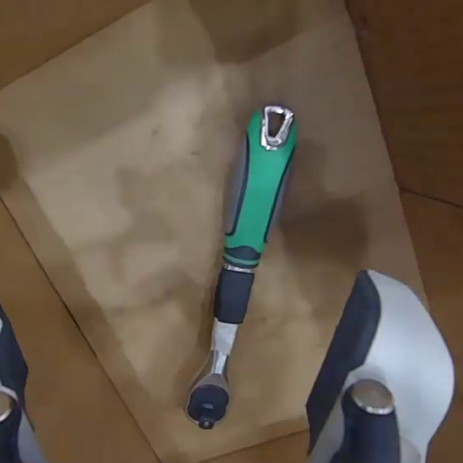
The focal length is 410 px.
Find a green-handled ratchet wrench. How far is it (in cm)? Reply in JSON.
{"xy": [255, 186], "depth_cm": 21.6}
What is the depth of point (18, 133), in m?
0.233
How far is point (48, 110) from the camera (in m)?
0.228
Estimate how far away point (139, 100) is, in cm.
22.4
